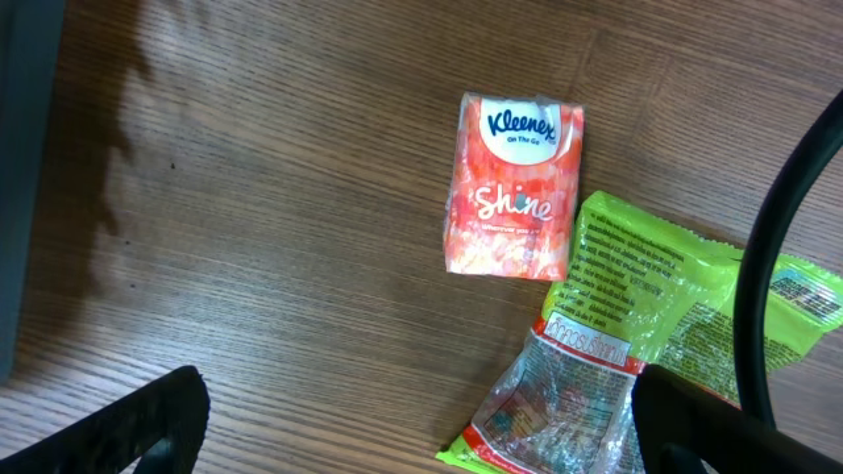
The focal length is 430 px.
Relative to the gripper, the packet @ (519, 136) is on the right.
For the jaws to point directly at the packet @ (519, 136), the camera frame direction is up.
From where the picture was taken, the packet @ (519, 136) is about 17 cm away.
